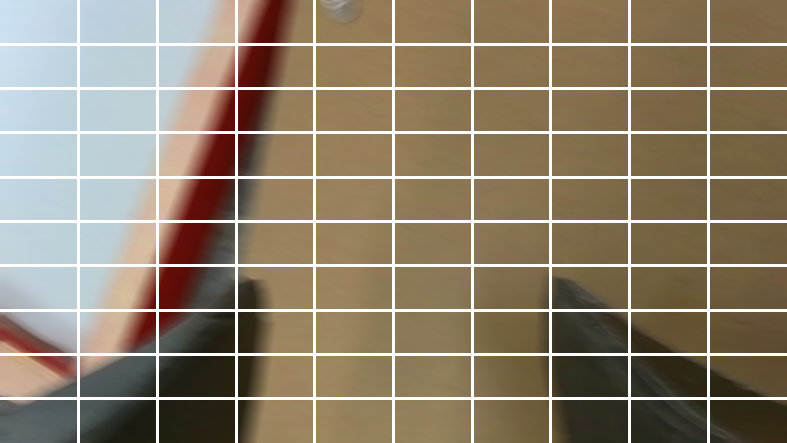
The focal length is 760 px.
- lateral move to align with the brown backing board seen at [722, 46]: right 3 inches
